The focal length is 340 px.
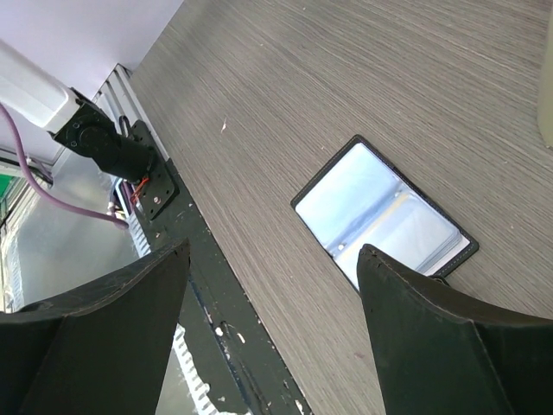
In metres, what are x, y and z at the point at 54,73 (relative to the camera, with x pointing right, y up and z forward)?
(-0.445, 0.267, 0.665)

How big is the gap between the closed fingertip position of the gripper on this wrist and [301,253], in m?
0.21

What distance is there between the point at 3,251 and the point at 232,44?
2.493ft

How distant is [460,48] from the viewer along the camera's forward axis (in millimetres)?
313

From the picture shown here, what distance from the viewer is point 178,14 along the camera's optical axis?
0.63 m

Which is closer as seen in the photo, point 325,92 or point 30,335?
point 30,335

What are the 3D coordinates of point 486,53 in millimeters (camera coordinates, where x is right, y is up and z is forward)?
(186, 137, 298)

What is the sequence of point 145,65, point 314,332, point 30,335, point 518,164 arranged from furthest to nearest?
point 145,65 → point 314,332 → point 518,164 → point 30,335

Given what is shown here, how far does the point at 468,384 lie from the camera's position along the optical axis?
65 millimetres

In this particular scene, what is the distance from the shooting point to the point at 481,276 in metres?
0.26

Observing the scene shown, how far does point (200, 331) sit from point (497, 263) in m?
0.32

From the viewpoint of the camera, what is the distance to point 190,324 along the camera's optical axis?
0.41 meters

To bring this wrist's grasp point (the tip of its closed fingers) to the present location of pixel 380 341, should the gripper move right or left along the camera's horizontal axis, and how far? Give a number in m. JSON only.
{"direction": "right", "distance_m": 0.038}

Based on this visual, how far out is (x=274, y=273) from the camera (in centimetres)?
36.7

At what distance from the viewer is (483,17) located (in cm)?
30.8

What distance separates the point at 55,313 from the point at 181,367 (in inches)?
15.29

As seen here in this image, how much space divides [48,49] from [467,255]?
0.77 metres

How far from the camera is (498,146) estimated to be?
0.903ft

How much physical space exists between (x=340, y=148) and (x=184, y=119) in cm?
28.4

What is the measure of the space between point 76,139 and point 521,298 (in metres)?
0.50

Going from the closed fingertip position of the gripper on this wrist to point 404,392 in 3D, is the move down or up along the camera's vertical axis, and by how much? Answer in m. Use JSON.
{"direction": "down", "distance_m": 0.033}

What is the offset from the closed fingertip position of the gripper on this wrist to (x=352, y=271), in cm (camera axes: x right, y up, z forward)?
(7.2, -4.1, 16.0)

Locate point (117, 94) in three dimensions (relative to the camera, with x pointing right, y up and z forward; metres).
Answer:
(-0.326, 0.228, 0.681)

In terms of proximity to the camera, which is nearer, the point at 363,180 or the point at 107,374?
the point at 107,374

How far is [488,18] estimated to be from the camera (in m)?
0.31

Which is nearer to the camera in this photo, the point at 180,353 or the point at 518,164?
the point at 518,164

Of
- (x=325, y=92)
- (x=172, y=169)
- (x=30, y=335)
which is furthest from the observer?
(x=172, y=169)
